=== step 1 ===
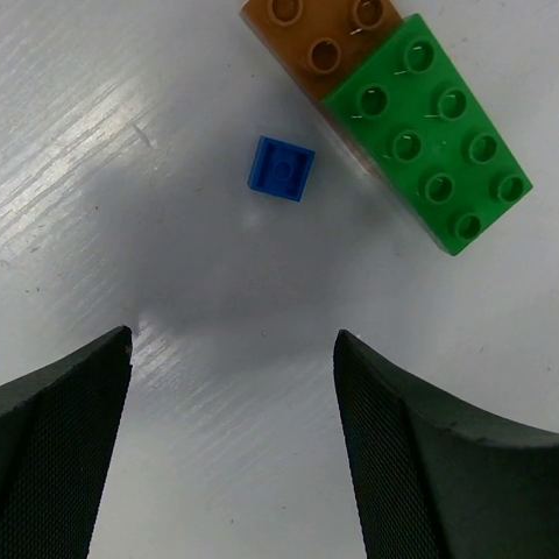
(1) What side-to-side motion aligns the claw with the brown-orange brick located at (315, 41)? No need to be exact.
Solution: Should be 23 millimetres right.
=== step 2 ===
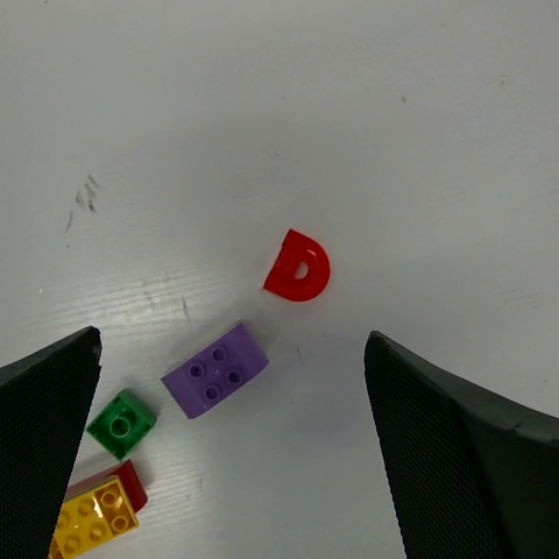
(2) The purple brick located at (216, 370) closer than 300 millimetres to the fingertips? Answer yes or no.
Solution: Yes.
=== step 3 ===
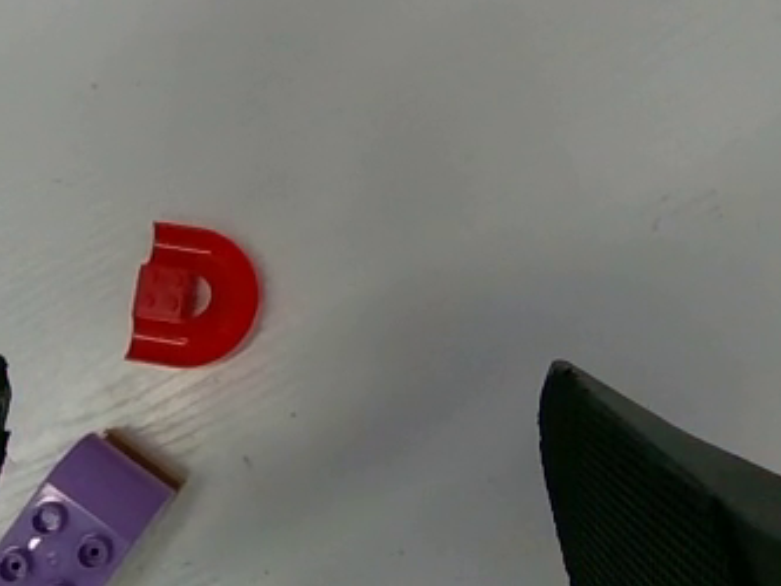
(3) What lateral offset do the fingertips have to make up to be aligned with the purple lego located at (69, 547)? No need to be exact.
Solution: Looks like 61 millimetres left.
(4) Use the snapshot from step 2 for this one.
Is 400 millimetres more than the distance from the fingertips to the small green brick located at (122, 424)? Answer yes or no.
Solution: Yes.
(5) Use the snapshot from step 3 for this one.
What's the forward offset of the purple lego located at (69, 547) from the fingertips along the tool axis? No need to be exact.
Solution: Roughly 21 millimetres.
